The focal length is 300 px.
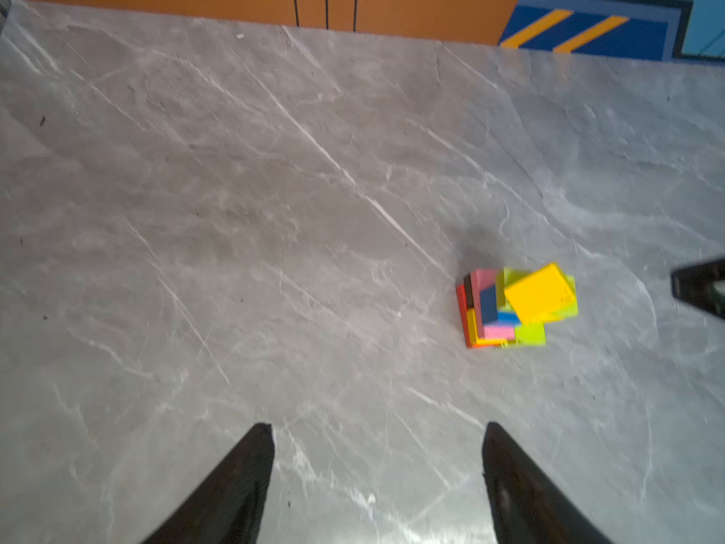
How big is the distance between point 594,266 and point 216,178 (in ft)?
1.44

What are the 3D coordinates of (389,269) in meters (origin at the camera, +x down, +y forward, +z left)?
(-0.003, 0.324, -0.029)

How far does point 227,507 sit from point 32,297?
34.7 centimetres

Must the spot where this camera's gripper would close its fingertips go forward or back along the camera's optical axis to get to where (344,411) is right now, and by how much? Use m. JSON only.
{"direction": "forward", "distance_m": 0.190}

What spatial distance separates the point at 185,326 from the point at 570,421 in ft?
1.26

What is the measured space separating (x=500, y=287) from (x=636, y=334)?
221 mm

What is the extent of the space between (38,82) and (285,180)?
0.935ft

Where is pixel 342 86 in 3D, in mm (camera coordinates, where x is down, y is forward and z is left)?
(-216, 380, 24)

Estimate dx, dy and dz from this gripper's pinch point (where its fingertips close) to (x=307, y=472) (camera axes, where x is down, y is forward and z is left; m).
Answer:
(0.113, 0.175, 0.051)

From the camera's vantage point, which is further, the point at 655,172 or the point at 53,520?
the point at 655,172

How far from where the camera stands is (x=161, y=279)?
303 millimetres

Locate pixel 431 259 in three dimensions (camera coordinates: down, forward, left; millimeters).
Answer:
(-12, 330, -76)

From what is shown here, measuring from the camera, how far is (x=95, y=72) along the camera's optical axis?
0.36 metres

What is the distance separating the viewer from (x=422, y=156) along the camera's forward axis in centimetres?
36.3

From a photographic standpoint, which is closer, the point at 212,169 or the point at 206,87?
the point at 212,169

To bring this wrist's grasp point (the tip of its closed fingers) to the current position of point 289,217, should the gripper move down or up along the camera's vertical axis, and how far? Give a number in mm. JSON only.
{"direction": "up", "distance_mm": 104}

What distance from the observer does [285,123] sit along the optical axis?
1.179 feet

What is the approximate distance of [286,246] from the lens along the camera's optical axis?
0.32m

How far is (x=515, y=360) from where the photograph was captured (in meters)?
0.31

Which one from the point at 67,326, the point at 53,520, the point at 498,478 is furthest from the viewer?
the point at 67,326

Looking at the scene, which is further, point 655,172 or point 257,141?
point 655,172

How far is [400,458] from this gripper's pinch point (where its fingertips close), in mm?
215

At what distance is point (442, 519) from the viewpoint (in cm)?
26.8

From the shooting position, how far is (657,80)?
1.423 ft

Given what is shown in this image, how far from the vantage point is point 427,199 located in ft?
1.14

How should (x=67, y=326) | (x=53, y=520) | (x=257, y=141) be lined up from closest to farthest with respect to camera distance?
(x=53, y=520), (x=67, y=326), (x=257, y=141)

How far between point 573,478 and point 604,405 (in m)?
0.07
